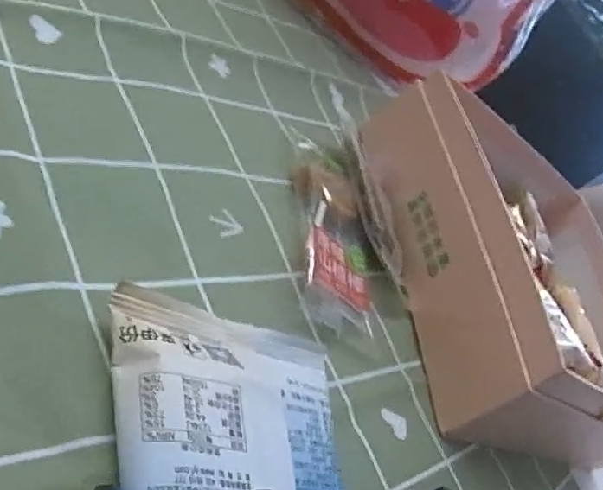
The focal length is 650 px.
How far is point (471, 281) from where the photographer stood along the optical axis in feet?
0.982

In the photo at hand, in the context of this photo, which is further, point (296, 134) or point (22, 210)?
point (296, 134)

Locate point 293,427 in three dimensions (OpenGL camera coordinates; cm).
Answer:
(-0.2, -5.6, -19.5)

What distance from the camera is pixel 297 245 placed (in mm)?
281

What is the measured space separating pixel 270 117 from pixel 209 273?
4.88 inches

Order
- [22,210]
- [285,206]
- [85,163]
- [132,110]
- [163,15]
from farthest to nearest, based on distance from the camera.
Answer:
[163,15] → [285,206] → [132,110] → [85,163] → [22,210]

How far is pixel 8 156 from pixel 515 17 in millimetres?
408

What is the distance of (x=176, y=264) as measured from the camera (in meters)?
0.224

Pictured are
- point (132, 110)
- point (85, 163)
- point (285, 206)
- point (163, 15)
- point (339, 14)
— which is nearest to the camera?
point (85, 163)

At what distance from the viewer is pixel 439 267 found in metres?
0.317

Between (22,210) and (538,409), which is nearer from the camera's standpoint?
(22,210)

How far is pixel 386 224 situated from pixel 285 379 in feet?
0.487

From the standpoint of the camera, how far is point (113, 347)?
0.585 feet

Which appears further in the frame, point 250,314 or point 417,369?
point 417,369

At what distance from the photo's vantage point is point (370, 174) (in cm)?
37.1

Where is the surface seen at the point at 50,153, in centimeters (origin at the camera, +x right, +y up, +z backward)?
(-8.6, 3.4, -21.2)

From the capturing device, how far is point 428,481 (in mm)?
257

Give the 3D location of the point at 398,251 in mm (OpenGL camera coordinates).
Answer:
(49, -3, -326)

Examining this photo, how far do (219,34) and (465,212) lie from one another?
16.2 centimetres

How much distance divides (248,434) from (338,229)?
0.454ft

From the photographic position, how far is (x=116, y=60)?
0.269m

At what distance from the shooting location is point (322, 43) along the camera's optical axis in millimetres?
443

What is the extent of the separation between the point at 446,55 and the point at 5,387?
0.415 meters
